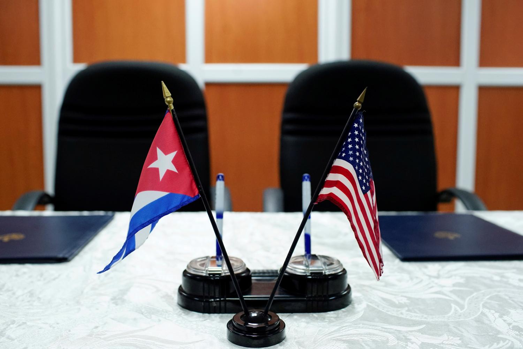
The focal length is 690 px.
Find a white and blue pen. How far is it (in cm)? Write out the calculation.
Position in the image: (219, 213)
Endpoints: (218, 265), (220, 173)
Size in pixels = sqrt((220 - 218)**2 + (265 - 173)**2) = 92 px
Physical size ~ 13.5 cm
Depth = focal length * physical size / size in pixels = 690 * 13.5 / 92 = 101.2 cm
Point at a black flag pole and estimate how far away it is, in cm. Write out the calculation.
Position in the image: (202, 195)
Endpoints: (161, 82), (246, 313)
Size in pixels = sqrt((246 - 161)**2 + (313 - 82)**2) = 246 px
Physical size ~ 31.7 cm
Depth = focal length * physical size / size in pixels = 690 * 31.7 / 246 = 88.9 cm
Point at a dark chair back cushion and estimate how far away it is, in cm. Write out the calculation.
Position in the image: (382, 126)
Endpoints: (285, 101), (434, 162)
Size in pixels = sqrt((434 - 285)**2 + (162 - 101)**2) = 161 px
Physical size ~ 49.7 cm
Depth = focal length * physical size / size in pixels = 690 * 49.7 / 161 = 213.0 cm
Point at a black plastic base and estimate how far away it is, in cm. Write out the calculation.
Position in the image: (261, 289)
Endpoints: (177, 292), (350, 291)
Size in pixels = sqrt((350 - 177)**2 + (292 - 291)**2) = 173 px
Physical size ~ 24.5 cm
Depth = focal length * physical size / size in pixels = 690 * 24.5 / 173 = 97.7 cm
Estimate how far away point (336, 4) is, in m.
2.994
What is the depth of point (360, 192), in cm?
95.7
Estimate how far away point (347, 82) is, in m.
2.107
